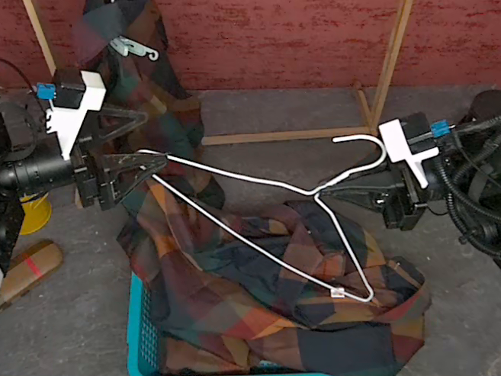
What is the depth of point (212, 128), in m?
1.176
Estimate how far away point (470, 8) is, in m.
1.089
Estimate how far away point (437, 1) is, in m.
1.078
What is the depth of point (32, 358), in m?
0.866
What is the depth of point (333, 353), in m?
0.768
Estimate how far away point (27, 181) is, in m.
0.580
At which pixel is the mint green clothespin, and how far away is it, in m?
(123, 46), 0.701 m
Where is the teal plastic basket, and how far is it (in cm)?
(146, 345), 80.9 cm
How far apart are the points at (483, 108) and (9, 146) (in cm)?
48.8
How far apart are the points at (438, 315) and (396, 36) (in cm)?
47.4
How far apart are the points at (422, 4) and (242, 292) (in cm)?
66.4
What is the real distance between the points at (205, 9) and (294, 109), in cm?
29.9
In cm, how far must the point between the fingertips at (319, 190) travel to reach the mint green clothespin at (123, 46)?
30.5
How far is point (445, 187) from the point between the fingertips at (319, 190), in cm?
13.6
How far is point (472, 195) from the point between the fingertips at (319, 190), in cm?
15.9
